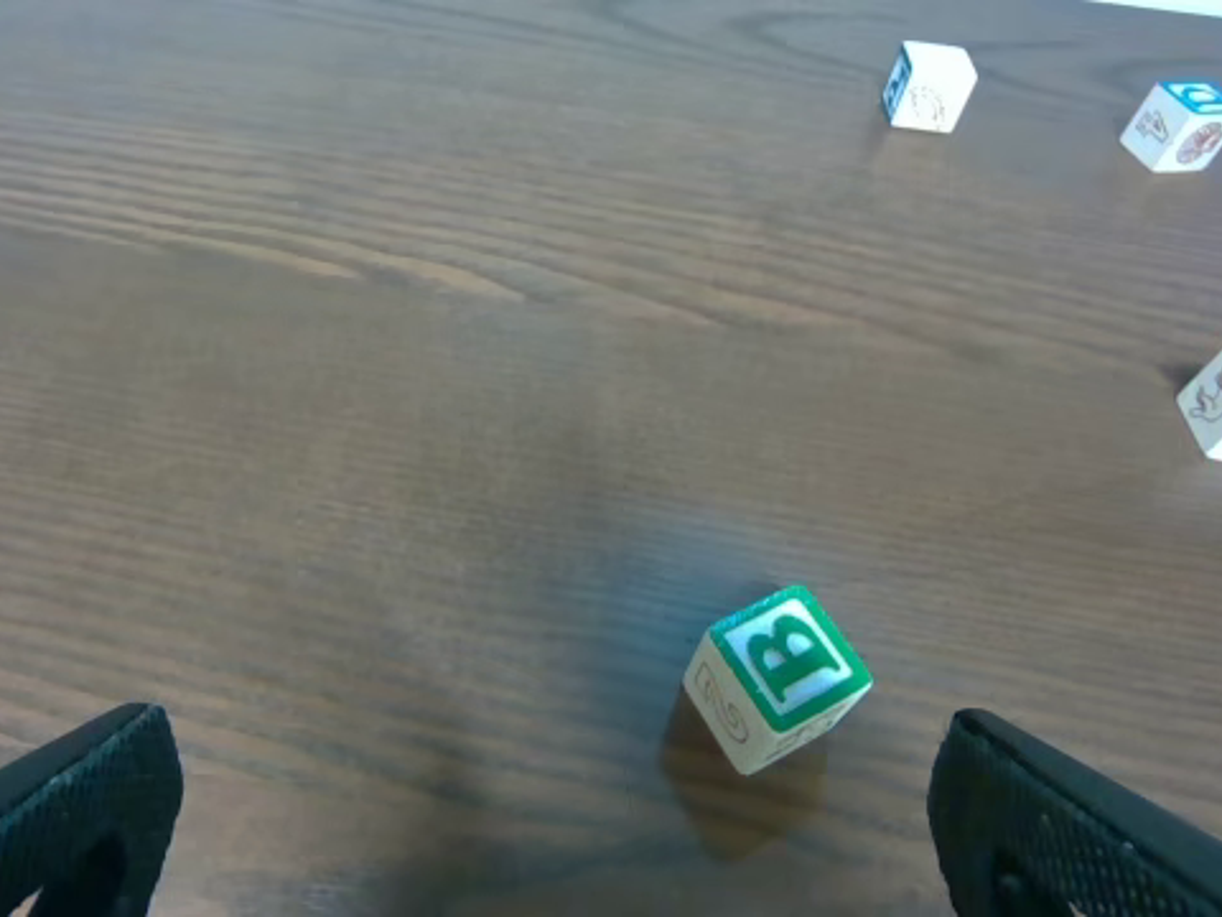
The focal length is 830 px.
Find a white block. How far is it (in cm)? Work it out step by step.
Position in the image: (935, 75)
Opposite edges: (891, 72), (967, 102)
Size in the image = √((967 - 891)² + (102 - 72)²) = 82 px
True size ≈ 3.8 cm
Depth = focal length · true size / size in the image = 830 · 3.8 / 82 = 38.5 cm
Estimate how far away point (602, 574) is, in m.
0.237
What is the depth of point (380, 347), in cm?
28.5
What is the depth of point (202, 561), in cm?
23.0
